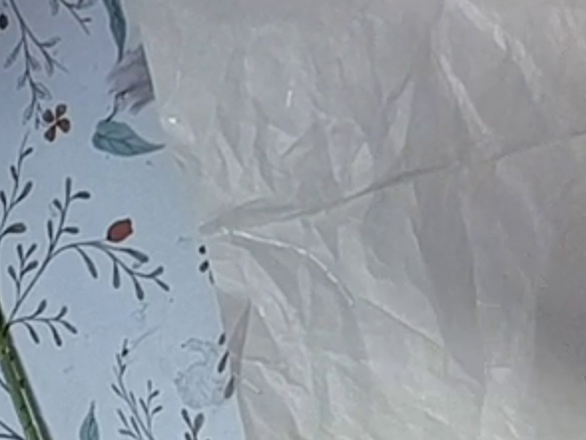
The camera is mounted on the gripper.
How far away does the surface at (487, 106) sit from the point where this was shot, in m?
Close to 0.183 m.
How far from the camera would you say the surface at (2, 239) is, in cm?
Somewhere near 25.5 cm.
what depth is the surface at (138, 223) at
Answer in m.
0.231 m from the camera.
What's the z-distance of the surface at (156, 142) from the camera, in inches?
Somewhere near 9.1 in.
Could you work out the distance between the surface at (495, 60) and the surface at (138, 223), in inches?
~5.1 in
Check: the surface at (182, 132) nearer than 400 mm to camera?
yes
